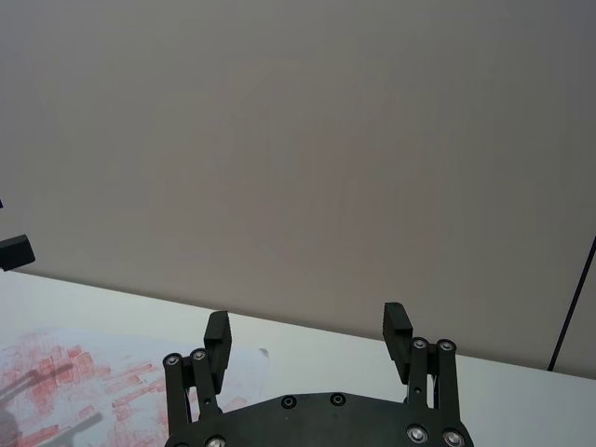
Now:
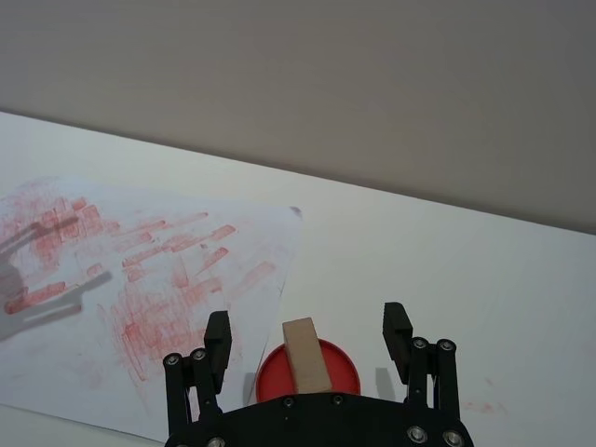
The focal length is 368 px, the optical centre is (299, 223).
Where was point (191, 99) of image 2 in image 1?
[180, 262]
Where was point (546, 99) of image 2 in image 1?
[433, 264]
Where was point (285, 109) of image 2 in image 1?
[254, 270]
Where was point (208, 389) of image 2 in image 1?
on the gripper
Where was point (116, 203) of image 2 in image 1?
[109, 349]
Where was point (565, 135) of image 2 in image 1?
[452, 288]
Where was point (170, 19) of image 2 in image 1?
[171, 208]
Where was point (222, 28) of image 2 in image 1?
[209, 215]
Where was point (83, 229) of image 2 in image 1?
[77, 374]
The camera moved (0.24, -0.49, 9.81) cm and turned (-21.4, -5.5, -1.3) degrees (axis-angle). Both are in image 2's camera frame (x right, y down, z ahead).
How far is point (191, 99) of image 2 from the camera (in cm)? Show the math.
In image 1: (180, 262)
Lens distortion: small
Without the rotation = (180, 262) rotated by (21.4, 5.5, 1.3) degrees = (216, 120)
Shift in x = 216 - 191 = 25 px
Pixels from centre = 216 - 299 = -83 px
Depth = (focal length * move right - pixels from centre * move ahead) / shift = (368 * 0.24 - (-83) * 9.81) / 25 = (88.32 - (-814.23)) / 25 = 902.55 / 25 = 36.1 cm
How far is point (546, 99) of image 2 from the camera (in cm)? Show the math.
In image 1: (433, 264)
Lens distortion: small
Without the rotation = (433, 264) rotated by (21.4, 5.5, 1.3) degrees = (480, 127)
Shift in x = 480 - 546 = -66 px
Pixels from centre = 480 - 299 = 181 px
Depth = (focal length * move right - pixels from centre * move ahead) / shift = (368 * 0.24 - 181 * 9.81) / (-66) = (88.32 - 1775.61) / (-66) = -1687.29 / (-66) = 25.6 cm
